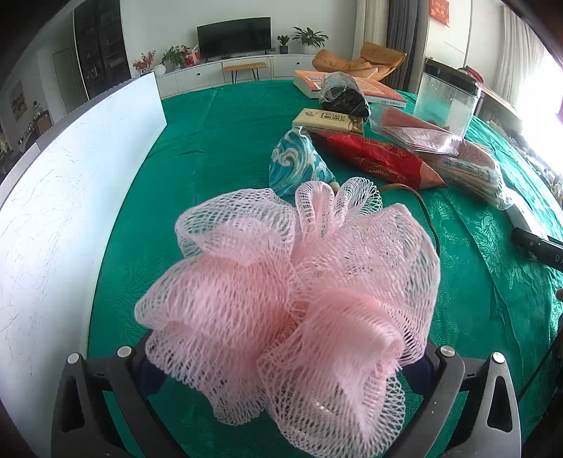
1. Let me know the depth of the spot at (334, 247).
81 millimeters
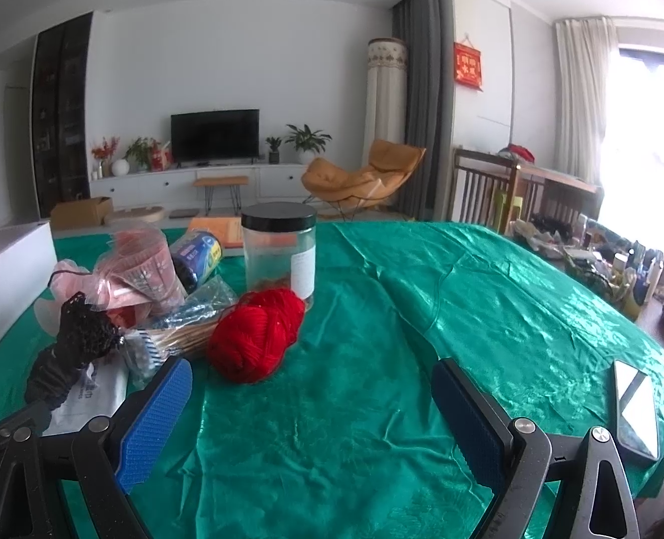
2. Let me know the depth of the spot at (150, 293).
169 millimeters
